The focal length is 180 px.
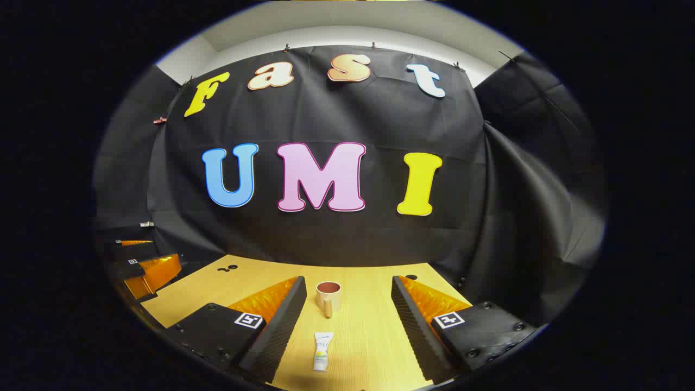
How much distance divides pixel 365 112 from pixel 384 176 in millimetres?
332

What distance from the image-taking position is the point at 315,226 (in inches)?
29.46

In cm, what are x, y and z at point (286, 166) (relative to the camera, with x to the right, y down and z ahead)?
(-25.6, -15.9, 68.3)

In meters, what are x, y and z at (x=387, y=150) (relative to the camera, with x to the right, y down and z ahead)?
(0.167, -0.236, 0.695)

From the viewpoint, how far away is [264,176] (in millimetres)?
696

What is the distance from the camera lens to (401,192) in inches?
28.74

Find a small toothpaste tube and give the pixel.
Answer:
[321,351]

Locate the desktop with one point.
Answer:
(369, 326)

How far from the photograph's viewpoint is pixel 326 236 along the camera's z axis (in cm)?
76.2

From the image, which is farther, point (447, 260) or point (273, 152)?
point (447, 260)

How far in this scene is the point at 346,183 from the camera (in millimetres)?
708

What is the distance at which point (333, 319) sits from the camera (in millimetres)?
418

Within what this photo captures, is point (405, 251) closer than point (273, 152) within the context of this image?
No

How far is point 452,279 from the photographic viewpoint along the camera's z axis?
0.83 metres

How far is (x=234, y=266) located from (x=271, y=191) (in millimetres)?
504

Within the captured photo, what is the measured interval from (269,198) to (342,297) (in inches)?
21.80

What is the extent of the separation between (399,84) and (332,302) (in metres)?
1.04

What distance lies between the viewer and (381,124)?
0.67 m

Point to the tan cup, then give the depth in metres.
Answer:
[329,296], 0.450 metres

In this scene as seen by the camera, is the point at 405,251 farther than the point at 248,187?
Yes
